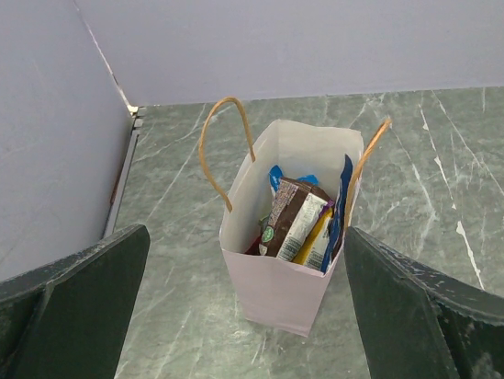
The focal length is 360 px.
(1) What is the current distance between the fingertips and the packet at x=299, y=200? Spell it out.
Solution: Twenty-two centimetres
